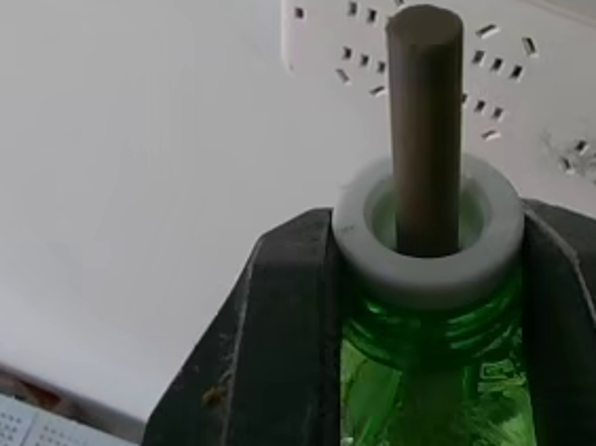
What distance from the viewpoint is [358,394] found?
0.314 feet

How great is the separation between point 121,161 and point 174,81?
0.12 metres

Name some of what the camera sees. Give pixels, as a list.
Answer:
- clear green liquid bottle [434, 434]

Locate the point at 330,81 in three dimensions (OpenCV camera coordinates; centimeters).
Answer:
(1.2, -4.7, 27.3)

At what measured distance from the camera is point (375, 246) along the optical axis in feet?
0.29

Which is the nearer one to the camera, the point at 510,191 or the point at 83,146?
the point at 510,191

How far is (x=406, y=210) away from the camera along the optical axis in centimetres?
8.6

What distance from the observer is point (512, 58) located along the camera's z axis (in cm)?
22.5

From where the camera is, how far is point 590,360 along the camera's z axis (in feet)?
0.22

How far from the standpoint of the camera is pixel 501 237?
8.7 centimetres

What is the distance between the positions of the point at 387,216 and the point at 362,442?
27 mm

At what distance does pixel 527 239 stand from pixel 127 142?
0.40 m

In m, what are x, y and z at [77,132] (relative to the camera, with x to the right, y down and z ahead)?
(-0.125, -0.052, 0.477)

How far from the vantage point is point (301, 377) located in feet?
0.22

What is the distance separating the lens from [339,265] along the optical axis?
87 millimetres

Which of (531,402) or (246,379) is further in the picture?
(531,402)

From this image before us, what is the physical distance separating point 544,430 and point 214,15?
0.27 m
